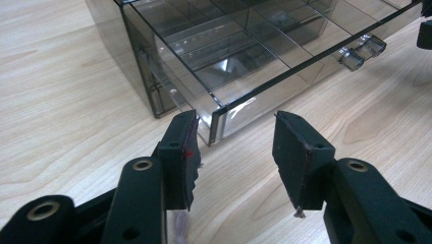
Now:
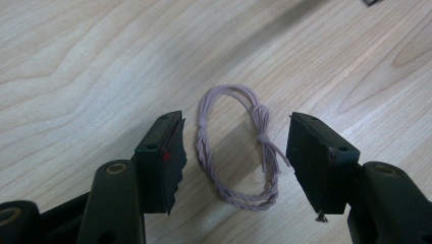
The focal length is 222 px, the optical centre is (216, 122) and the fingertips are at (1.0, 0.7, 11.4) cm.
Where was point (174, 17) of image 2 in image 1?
[132, 142]
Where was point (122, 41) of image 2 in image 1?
[91, 158]
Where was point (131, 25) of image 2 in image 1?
[100, 147]
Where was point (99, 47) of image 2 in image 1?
[73, 161]
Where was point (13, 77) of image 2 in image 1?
[2, 182]
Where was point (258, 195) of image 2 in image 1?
out of view
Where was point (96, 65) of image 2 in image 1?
[66, 175]
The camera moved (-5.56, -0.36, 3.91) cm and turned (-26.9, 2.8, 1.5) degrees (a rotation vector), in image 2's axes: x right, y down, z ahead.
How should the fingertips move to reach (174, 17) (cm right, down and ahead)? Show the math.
Same point in image 1: (132, 142)
Lens distortion: small
Without the rotation = (132, 142) rotated by (26.9, -2.8, -1.5) degrees = (112, 35)
Parallax in x = 112 - 174 = -62 px
Pixels from centre = 112 - 216 = -104 px
Depth = (focal length * move right - pixels from centre * move ahead) / parallax = (222 * (-5.56) - (-104) * 3.91) / (-62) = (-1234.32 - (-406.64)) / (-62) = -827.68 / (-62) = 13.3 cm
Right of the camera = (x - centre x) * depth / focal length = (174 - 216) * 13.3 / 222 = -2.5 cm
Down from the camera = (y - centre y) * depth / focal length = (17 - 122) * 13.3 / 222 = -6.3 cm
Offset = (right, down, depth) - fingertips = (-2.5, -6.3, 13.3) - (1.0, 0.7, 11.4) = (-3.5, -7.0, 1.9) cm
Would the fingertips close on that exact spot? no
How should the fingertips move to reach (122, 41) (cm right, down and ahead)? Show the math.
Same point in image 1: (91, 158)
Lens distortion: small
Without the rotation = (91, 158) rotated by (26.9, -2.8, -1.5) degrees = (71, 54)
Parallax in x = 71 - 122 = -51 px
Pixels from centre = 71 - 216 = -145 px
Depth = (focal length * move right - pixels from centre * move ahead) / parallax = (222 * (-5.56) - (-145) * 3.91) / (-51) = (-1234.32 - (-566.95)) / (-51) = -667.37 / (-51) = 13.1 cm
Right of the camera = (x - centre x) * depth / focal length = (122 - 216) * 13.1 / 222 = -5.5 cm
Down from the camera = (y - centre y) * depth / focal length = (41 - 122) * 13.1 / 222 = -4.8 cm
Offset = (right, down, depth) - fingertips = (-5.5, -4.8, 13.1) - (1.0, 0.7, 11.4) = (-6.5, -5.5, 1.7) cm
Would the fingertips close on that exact spot? no
